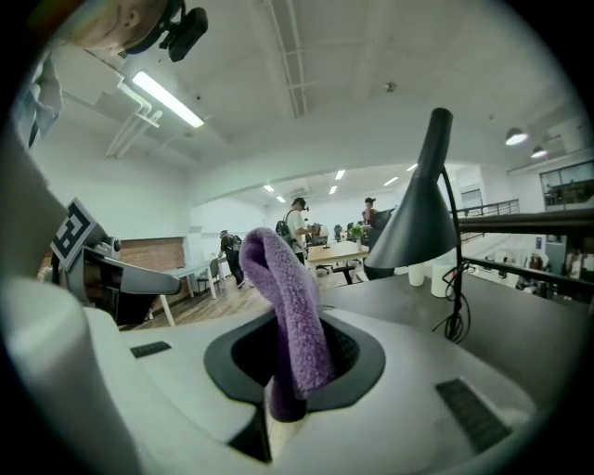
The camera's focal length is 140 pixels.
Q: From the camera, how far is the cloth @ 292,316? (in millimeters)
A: about 66mm
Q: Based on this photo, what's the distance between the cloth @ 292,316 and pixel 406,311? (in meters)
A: about 0.538m
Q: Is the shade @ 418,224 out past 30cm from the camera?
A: no
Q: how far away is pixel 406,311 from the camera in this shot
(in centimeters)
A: about 37.4cm
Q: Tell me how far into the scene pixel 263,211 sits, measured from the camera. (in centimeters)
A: about 523.6cm
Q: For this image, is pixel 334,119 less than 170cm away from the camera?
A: no
